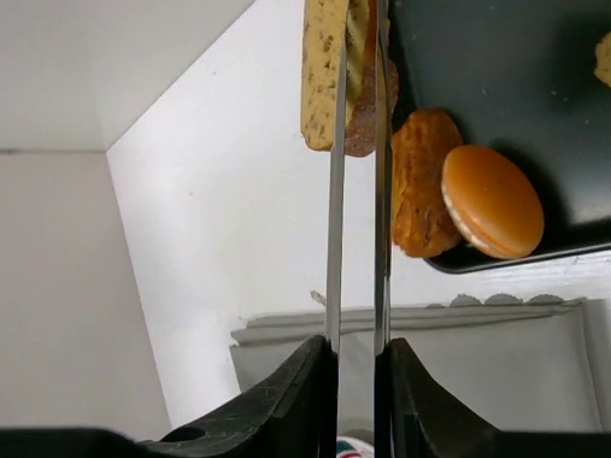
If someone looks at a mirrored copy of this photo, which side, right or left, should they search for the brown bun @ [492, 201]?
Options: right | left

left

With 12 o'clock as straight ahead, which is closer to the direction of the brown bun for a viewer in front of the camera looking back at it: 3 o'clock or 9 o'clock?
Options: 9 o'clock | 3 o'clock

9 o'clock

